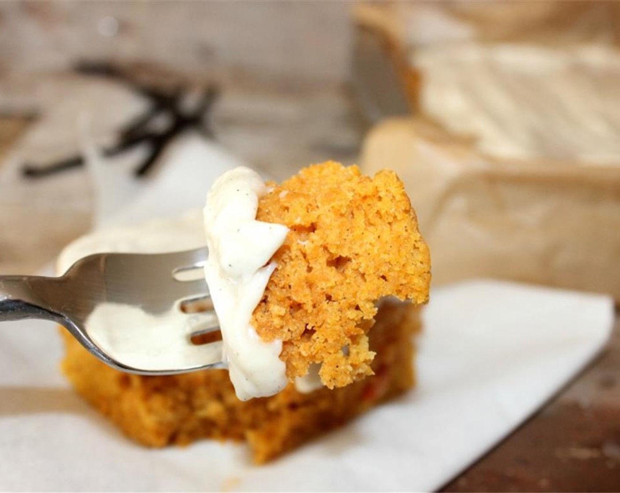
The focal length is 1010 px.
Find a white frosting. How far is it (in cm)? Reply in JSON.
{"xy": [241, 278], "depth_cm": 18.7}
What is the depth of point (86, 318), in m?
0.196
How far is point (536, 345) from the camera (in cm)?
26.9
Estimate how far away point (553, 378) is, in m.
0.256
